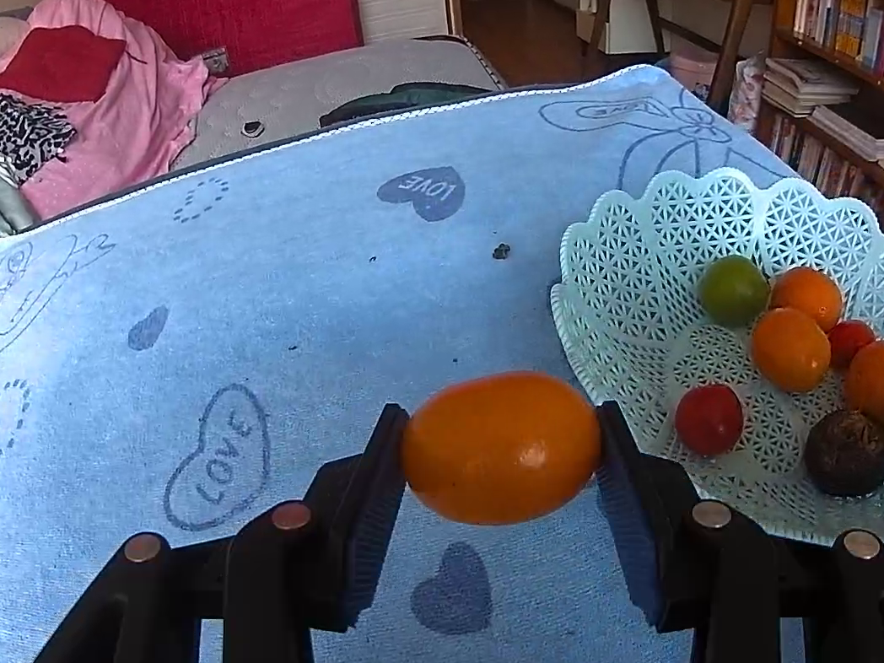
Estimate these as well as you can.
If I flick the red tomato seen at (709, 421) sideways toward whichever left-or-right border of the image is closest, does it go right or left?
right
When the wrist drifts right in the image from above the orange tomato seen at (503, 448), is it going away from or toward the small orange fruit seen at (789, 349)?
toward
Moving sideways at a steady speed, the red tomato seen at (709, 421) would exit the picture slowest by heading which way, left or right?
left
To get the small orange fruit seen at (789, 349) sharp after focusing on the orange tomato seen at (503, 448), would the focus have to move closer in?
no
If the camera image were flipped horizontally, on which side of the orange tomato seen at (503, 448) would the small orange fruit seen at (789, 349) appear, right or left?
left
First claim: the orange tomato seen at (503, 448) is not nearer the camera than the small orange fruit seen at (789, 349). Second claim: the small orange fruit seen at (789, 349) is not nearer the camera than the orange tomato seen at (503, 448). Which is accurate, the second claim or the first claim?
the second claim
